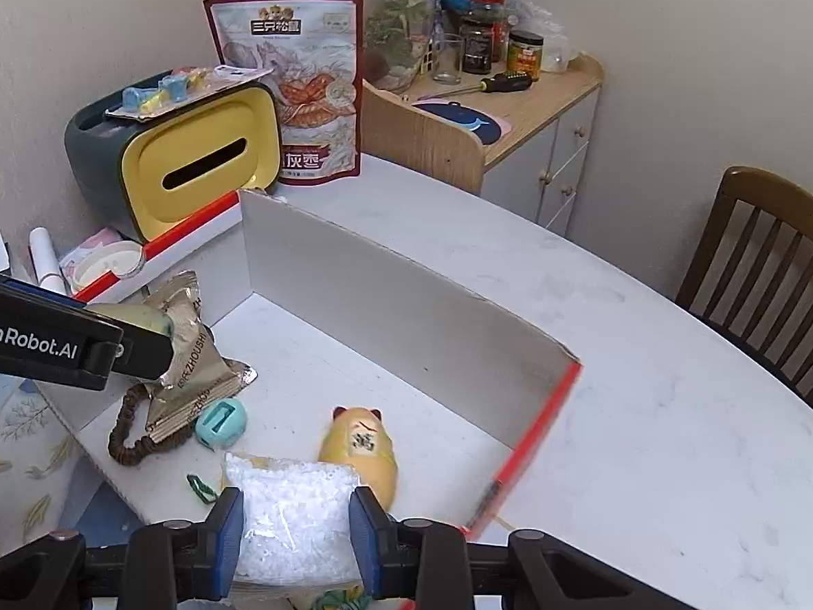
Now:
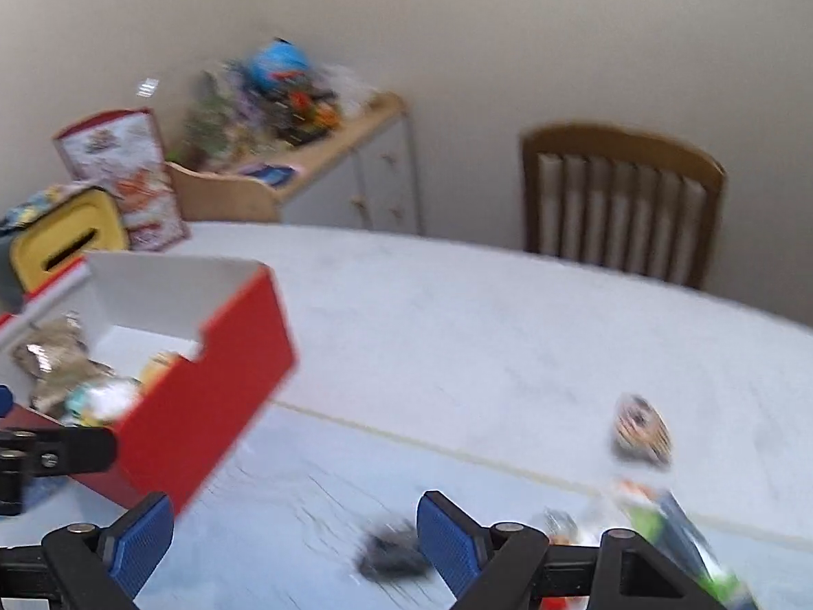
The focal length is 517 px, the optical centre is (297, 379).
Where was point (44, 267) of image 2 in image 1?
[166, 182]
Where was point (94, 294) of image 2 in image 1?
[241, 252]
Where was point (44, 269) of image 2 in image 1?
[165, 185]
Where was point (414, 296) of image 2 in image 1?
[658, 388]
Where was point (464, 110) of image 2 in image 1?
[667, 108]
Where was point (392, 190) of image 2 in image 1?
[568, 167]
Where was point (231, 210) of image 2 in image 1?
[419, 155]
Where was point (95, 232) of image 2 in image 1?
[244, 144]
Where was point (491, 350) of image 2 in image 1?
[729, 503]
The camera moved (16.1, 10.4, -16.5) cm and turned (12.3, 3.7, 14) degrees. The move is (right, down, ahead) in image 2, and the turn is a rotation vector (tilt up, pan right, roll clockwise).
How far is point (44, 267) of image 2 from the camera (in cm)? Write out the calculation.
Match in image 1: (166, 182)
Lens distortion: too large to triangulate
Estimated depth ≈ 63.2 cm
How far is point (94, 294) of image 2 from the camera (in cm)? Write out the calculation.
Match in image 1: (241, 252)
Lens distortion: too large to triangulate
Estimated depth ≈ 59.6 cm
